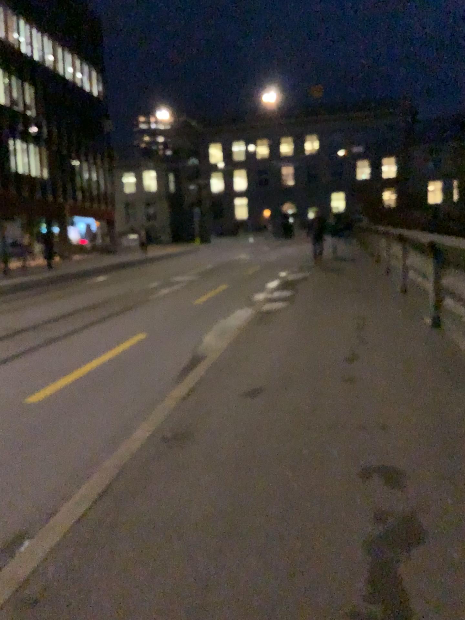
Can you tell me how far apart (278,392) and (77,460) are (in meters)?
1.74

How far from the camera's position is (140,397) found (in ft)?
15.6

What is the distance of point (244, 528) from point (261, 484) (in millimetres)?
428

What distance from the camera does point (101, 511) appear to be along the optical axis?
2750 millimetres

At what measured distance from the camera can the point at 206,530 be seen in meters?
2.49

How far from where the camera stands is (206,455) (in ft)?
10.9

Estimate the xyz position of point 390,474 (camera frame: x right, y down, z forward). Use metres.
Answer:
(0.87, 0.94, 2.88)

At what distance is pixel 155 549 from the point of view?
2371 mm

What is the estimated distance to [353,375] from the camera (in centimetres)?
476

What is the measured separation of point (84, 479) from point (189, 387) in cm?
171

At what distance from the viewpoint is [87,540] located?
2.50m

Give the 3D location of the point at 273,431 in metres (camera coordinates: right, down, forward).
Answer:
(0.29, 0.89, 3.65)

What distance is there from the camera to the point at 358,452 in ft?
10.4

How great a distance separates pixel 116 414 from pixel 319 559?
2573mm

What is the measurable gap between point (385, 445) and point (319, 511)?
2.79ft

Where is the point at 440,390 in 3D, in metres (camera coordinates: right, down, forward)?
(1.64, 0.68, 4.11)

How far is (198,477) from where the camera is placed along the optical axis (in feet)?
9.97
